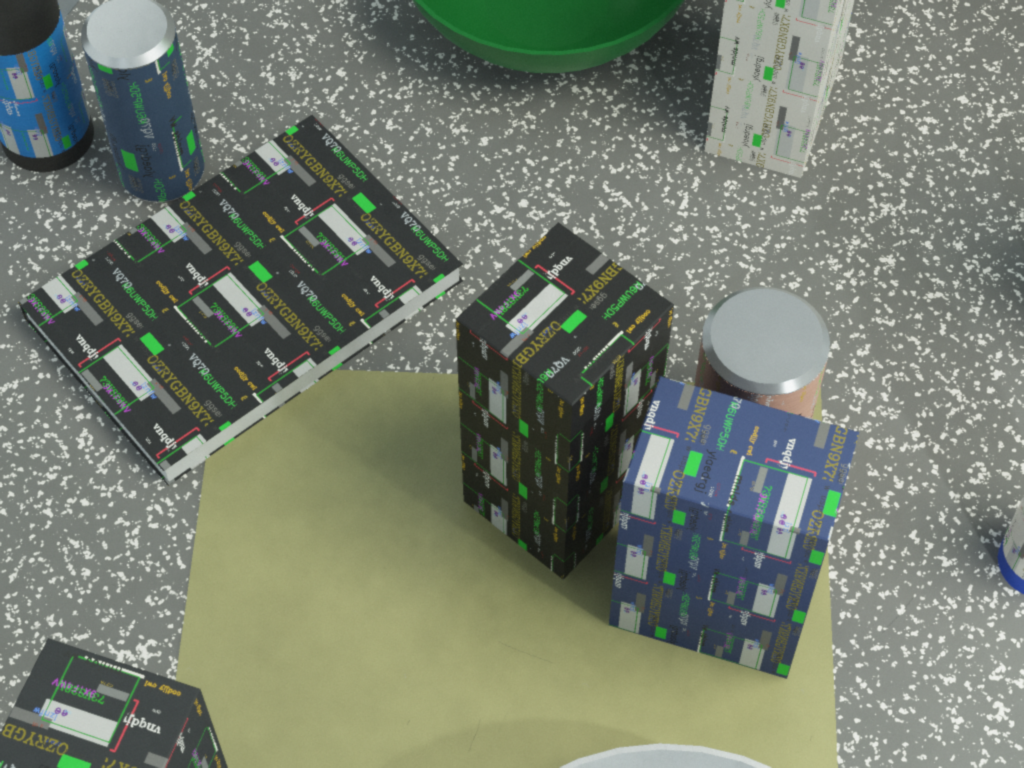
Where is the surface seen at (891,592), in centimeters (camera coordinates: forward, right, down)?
(108.8, 20.7, 11.4)

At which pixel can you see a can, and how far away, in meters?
[144, 98], 1.134 meters

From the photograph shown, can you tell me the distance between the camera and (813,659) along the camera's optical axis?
106.6 cm

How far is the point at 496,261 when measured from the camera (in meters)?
1.200

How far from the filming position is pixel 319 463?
112.8 centimetres

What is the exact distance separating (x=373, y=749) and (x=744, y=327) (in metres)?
0.293

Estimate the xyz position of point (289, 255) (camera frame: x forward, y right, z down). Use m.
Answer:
(1.180, -0.132, -0.076)

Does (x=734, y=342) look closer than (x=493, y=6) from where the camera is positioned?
Yes

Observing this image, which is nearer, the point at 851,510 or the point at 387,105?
the point at 851,510

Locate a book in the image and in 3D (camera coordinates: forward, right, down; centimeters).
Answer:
(240, 296), at (116.5, -15.9, -5.1)

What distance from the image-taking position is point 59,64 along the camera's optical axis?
46.05 inches

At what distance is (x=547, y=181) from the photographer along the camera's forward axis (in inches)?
48.46

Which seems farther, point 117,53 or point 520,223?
point 520,223

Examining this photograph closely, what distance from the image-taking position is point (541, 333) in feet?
3.110

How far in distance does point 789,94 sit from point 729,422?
296 millimetres

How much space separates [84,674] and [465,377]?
0.809 feet

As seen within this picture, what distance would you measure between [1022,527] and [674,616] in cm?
18.9

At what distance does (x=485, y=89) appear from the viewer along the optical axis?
126.8 centimetres

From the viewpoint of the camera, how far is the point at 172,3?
1.305 metres
